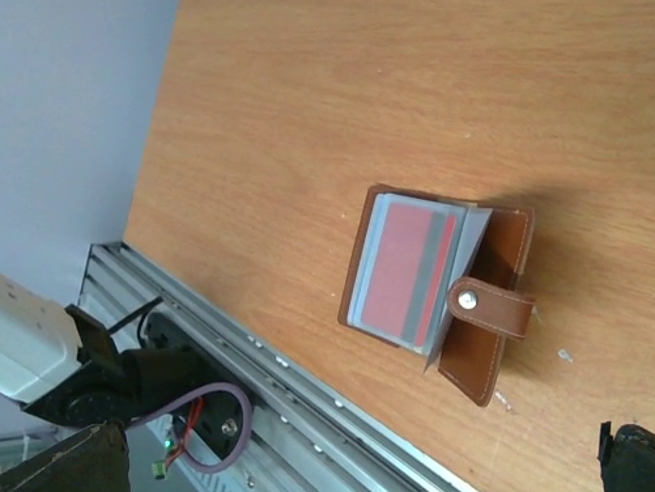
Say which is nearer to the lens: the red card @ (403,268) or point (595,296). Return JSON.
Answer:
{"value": "point (595,296)"}
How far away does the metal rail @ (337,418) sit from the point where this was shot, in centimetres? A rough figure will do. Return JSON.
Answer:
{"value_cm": 38}
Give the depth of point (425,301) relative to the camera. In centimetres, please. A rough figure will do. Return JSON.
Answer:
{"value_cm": 32}
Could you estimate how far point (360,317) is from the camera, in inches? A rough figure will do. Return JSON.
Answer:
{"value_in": 14}
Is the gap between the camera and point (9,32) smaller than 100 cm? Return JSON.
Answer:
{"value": true}
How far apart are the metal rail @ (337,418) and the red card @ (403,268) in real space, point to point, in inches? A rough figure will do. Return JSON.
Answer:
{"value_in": 5}
